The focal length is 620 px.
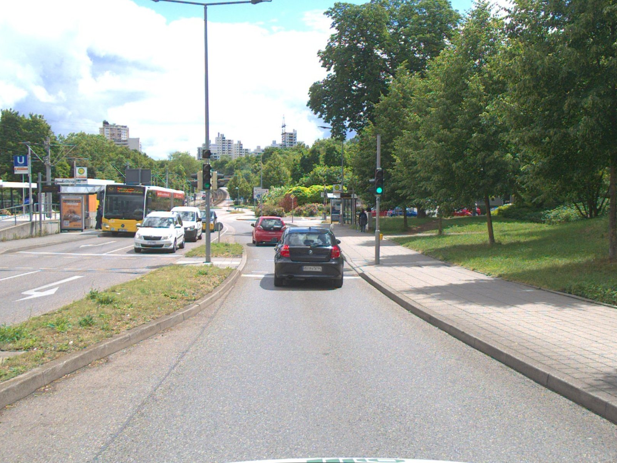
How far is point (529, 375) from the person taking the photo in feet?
21.5

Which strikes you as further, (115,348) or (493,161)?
(493,161)

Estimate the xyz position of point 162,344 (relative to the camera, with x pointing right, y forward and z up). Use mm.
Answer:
(-1879, 8098, -1391)

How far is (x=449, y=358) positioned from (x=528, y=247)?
14724 millimetres

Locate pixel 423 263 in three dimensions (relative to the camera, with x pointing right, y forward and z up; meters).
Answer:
(3.90, 20.95, -1.02)

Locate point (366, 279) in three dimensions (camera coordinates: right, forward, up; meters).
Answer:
(1.64, 17.44, -1.27)

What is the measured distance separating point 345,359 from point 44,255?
19.5 m

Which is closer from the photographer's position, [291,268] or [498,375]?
[498,375]

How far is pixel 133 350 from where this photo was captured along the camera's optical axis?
25.5ft

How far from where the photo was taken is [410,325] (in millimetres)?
9930

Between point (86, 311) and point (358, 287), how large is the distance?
7639mm

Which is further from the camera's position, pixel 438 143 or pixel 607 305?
pixel 438 143

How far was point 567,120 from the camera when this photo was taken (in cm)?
1599

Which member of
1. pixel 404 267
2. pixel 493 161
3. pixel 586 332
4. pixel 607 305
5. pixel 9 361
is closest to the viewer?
pixel 9 361

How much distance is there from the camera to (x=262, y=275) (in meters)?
17.9

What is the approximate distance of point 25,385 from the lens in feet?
18.3

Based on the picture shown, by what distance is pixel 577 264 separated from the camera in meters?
15.6

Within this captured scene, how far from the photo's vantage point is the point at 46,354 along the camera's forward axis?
22.5 ft

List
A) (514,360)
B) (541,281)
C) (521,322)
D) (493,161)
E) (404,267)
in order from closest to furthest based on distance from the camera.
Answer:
(514,360) < (521,322) < (541,281) < (404,267) < (493,161)

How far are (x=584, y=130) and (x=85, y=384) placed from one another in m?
11.6

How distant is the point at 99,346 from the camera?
23.9 feet

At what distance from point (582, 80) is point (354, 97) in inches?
1475

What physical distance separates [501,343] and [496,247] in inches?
630
